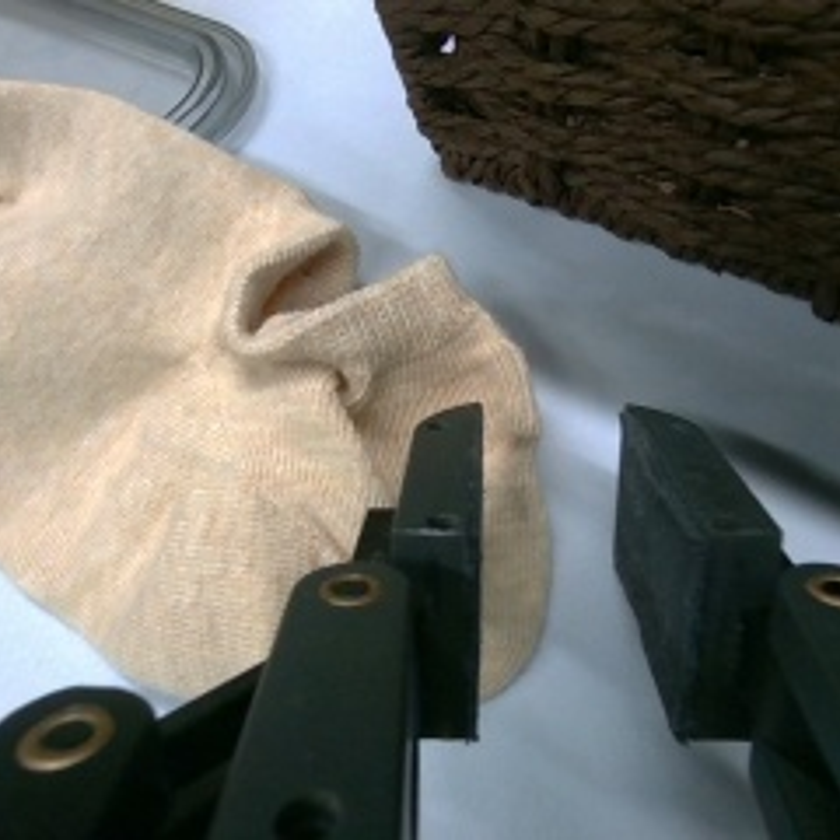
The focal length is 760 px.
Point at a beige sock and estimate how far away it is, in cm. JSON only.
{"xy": [99, 404], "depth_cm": 11.1}
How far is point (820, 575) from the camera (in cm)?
6.7
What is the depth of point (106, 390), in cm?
11.1
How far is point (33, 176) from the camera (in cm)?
13.0
